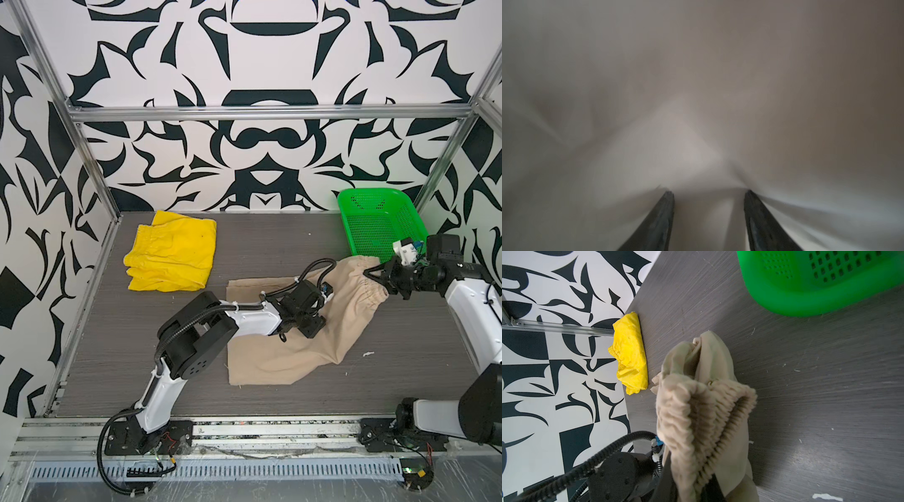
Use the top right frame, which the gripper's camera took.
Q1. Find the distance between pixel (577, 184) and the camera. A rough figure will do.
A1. 10 centimetres

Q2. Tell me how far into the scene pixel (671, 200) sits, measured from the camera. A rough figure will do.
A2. 9 centimetres

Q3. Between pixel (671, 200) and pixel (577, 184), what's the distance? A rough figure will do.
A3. 7 centimetres

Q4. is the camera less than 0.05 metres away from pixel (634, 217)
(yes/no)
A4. no

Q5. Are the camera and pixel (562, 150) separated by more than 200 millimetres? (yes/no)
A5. no

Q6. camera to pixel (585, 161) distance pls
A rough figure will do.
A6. 10 centimetres

